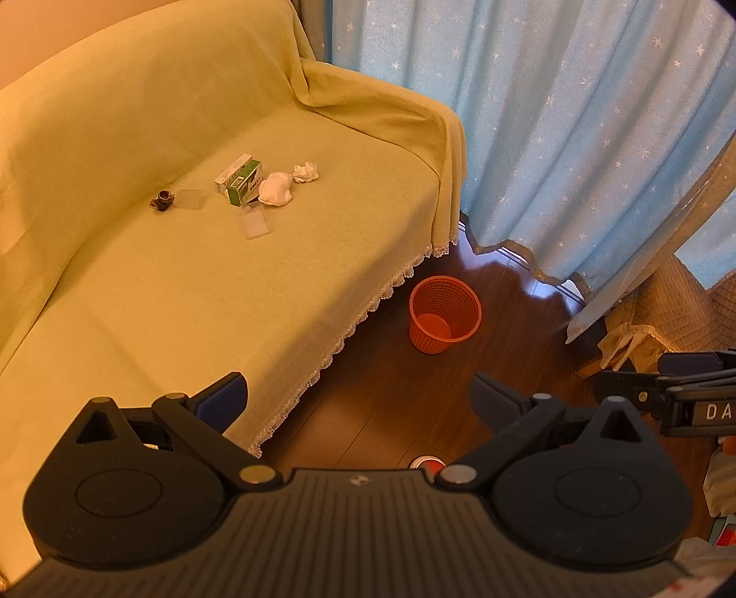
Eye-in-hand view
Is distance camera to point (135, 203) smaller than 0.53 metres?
No
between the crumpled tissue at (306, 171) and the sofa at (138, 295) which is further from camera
The crumpled tissue is further.
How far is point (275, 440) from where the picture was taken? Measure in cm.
The depth is 86.5 centimetres.
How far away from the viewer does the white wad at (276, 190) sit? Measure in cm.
Around 73.4 centimetres.
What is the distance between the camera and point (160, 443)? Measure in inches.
3.3 inches.
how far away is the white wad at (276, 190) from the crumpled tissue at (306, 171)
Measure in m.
~0.094 metres
